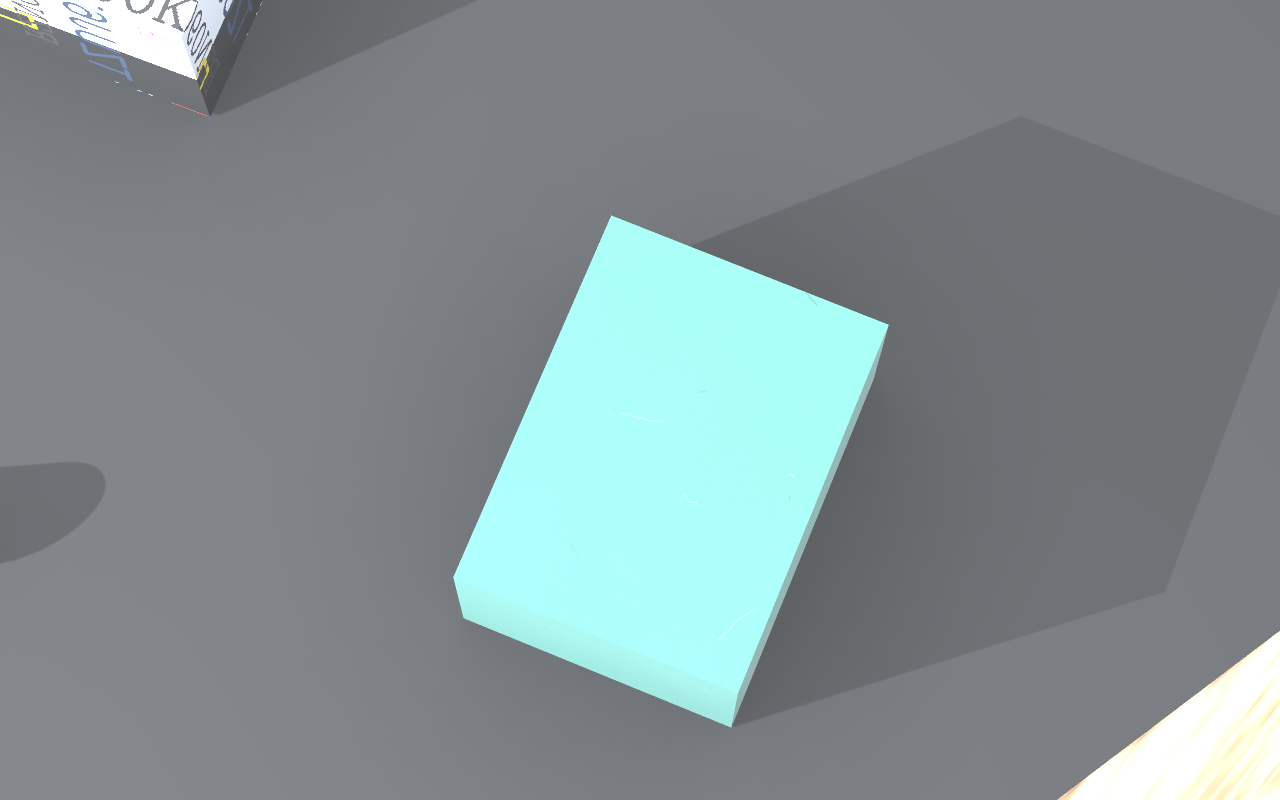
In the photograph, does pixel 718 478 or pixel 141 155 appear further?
pixel 141 155

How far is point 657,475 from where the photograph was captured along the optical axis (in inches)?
20.12

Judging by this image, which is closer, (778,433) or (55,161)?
(778,433)

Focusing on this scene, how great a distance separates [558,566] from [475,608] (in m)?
0.024

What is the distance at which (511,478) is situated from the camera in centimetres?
51.1

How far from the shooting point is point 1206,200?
55.8 cm

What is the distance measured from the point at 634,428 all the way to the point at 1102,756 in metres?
0.097

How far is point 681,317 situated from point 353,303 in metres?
0.066

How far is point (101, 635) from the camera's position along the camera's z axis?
0.538 meters

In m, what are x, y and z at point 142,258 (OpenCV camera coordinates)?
(-0.086, -0.024, 0.555)

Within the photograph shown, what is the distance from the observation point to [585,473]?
511mm

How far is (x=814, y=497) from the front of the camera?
1.674 feet

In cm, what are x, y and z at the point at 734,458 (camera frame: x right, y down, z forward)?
(1.5, 0.9, 51.2)

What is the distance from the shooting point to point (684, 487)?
20.10 inches

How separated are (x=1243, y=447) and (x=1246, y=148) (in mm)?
54

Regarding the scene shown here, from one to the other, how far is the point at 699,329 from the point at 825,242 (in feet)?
0.156

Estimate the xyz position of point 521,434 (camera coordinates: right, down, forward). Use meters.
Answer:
(-0.019, 0.005, 0.513)

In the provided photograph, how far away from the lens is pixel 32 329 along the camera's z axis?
55.2 centimetres

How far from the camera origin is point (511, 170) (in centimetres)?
55.9

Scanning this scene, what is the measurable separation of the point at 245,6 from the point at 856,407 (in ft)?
0.424

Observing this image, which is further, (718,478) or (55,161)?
(55,161)
